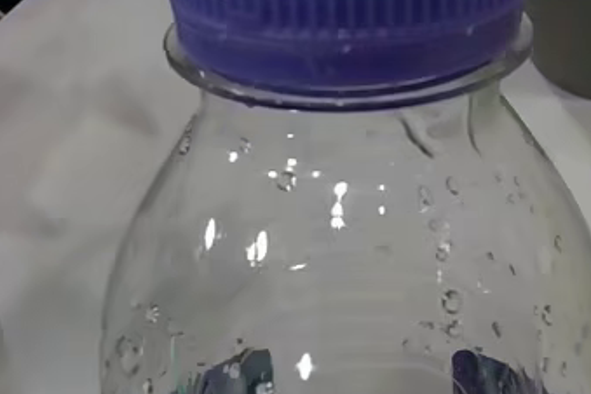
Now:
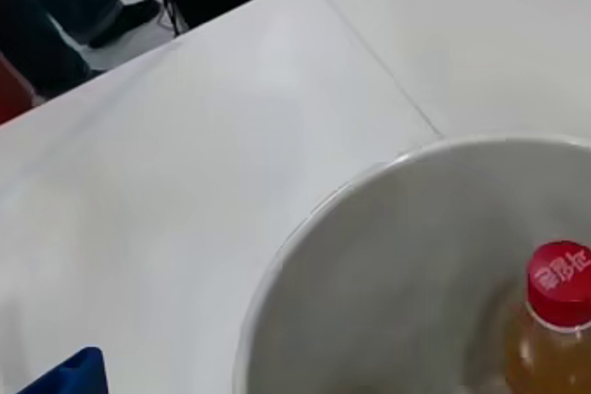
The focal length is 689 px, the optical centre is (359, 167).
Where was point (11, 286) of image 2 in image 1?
[107, 68]
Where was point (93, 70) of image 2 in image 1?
hidden
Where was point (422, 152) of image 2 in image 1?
out of view
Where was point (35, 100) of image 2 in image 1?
hidden
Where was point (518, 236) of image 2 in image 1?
out of view
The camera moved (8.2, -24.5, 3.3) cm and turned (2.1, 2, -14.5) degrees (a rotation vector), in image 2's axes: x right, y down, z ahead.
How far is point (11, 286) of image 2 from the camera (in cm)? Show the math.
Match in image 1: (107, 68)
Lens distortion: small
Without the rotation = (107, 68) rotated by (-2.1, -2, 14.5) degrees = (111, 29)
Disparity in y = 29 − 286 = -257 px
Pixels from centre = 29 − 167 = -138 px
Depth = (focal length × move down − pixels from centre × move ahead) / disparity = (689 × (-24.5) − (-138) × 3.3) / (-257) = (-16880.5 − (-455.4)) / (-257) = -16425.1 / (-257) = 63.9 cm
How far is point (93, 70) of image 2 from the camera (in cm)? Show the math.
Match in image 1: hidden, so can't triangulate
Depth ≈ 203.0 cm
